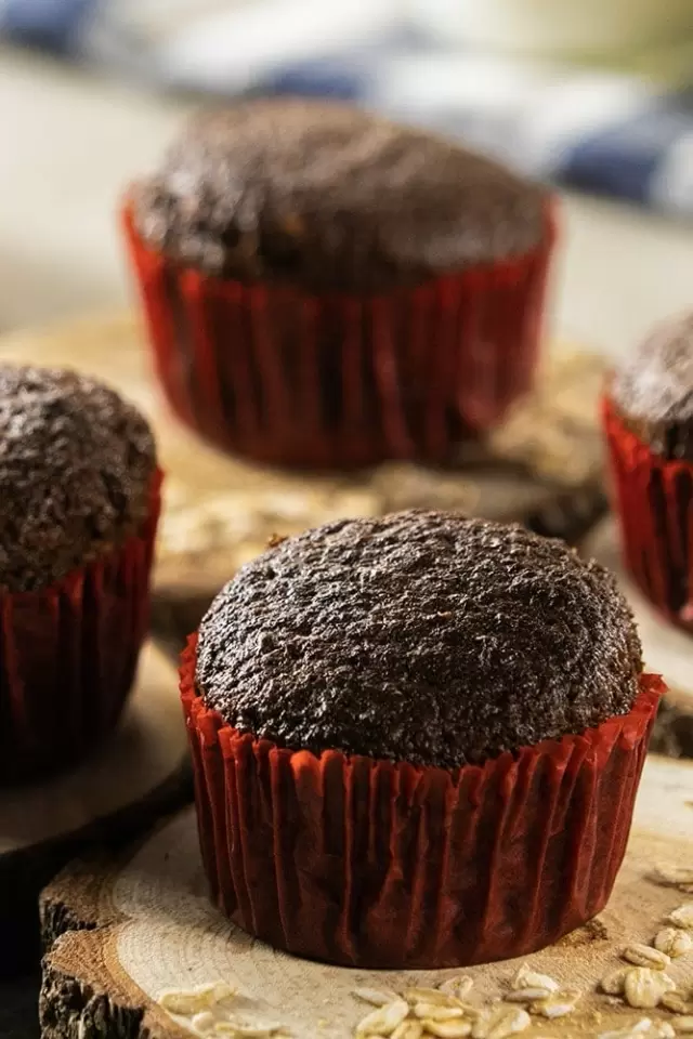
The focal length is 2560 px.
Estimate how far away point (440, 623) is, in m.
0.371
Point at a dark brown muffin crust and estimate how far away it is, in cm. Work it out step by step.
Location: (418, 641)
Edges: (200, 644), (636, 638)
Apparent size = √((636 − 200)² + (644 − 638)²) = 436 px
Actual size ≈ 6.3 cm
Distance from the camera = focal length × actual size / apparent size = 2560 × 6.3 / 436 = 37.0 cm
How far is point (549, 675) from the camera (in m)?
0.368
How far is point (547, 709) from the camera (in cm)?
36.5
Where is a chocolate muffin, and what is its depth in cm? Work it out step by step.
Location: (416, 741)
Edges: (205, 849), (633, 628)
Apparent size = √((633 − 205)² + (849 − 628)²) = 482 px
Actual size ≈ 7.0 cm
Distance from the camera = focal length × actual size / apparent size = 2560 × 7.0 / 482 = 37.2 cm
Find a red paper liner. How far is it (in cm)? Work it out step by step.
Location: (412, 840)
Edges: (200, 843), (626, 840)
Apparent size = √((626 − 200)² + (843 − 840)²) = 426 px
Actual size ≈ 6.2 cm
Distance from the camera = focal length × actual size / apparent size = 2560 × 6.2 / 426 = 37.3 cm
